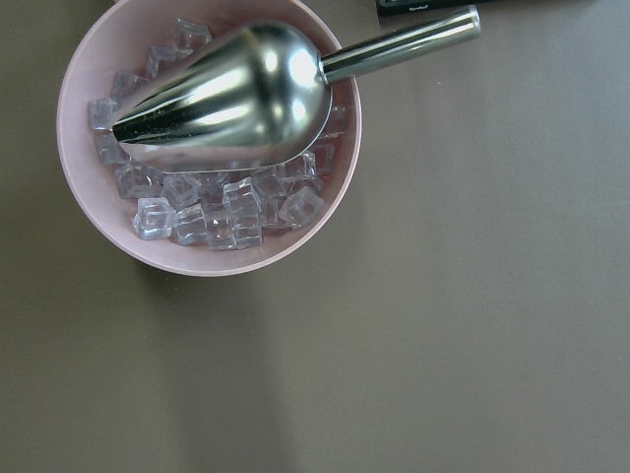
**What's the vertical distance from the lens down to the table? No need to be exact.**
About 15 inches.

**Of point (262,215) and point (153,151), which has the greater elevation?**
Point (153,151).

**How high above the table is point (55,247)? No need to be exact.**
About 0 inches.

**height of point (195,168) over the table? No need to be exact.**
About 3 inches.

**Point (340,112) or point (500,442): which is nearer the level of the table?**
Point (500,442).

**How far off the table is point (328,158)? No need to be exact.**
About 2 inches.

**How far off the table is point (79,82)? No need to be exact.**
About 3 inches.

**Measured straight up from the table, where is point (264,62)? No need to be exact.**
About 4 inches.

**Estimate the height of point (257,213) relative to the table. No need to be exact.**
About 2 inches.

